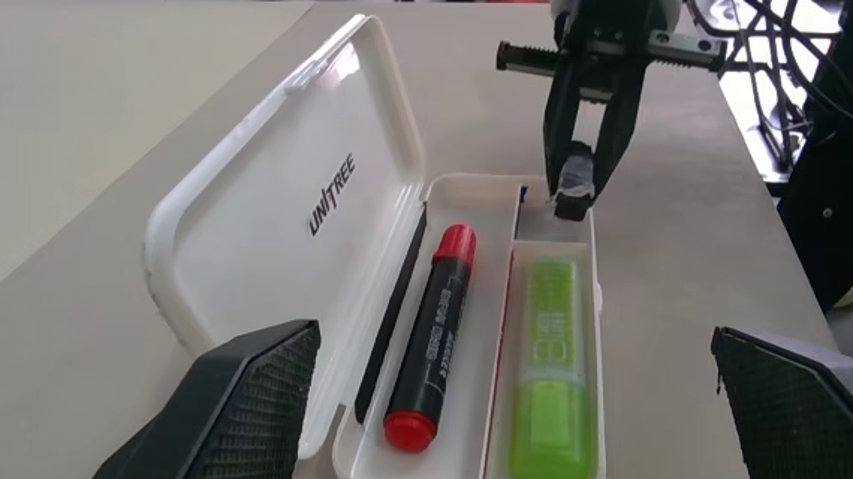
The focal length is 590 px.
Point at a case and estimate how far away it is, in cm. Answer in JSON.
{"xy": [310, 219], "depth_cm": 20.7}
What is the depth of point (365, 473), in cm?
19.4
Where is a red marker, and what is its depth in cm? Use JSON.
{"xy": [413, 410], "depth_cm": 19.5}
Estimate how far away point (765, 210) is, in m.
0.31
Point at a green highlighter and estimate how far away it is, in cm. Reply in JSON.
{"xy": [554, 455], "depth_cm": 18.4}
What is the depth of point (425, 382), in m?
0.20
